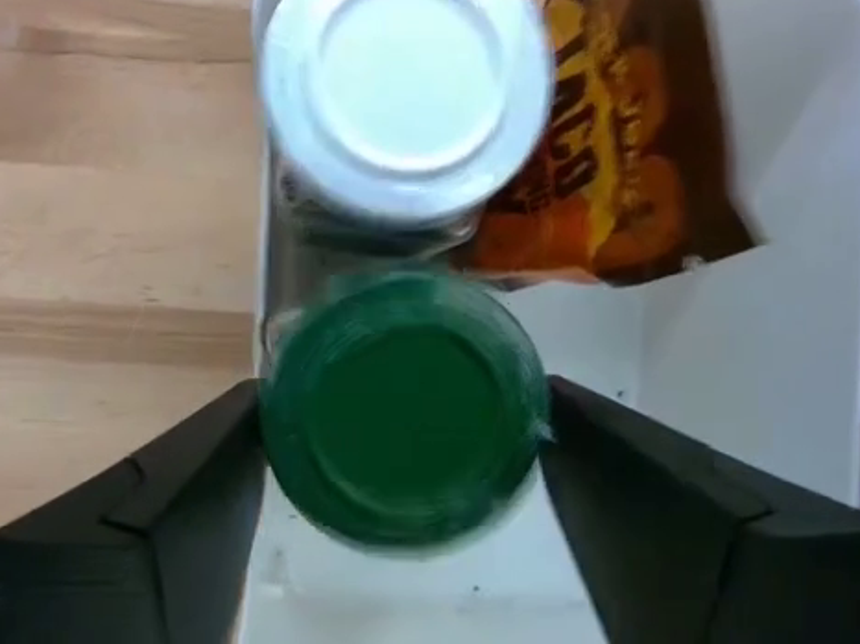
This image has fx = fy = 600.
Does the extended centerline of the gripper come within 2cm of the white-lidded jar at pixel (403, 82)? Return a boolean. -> False
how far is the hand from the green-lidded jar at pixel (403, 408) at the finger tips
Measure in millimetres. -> Close to 20mm.
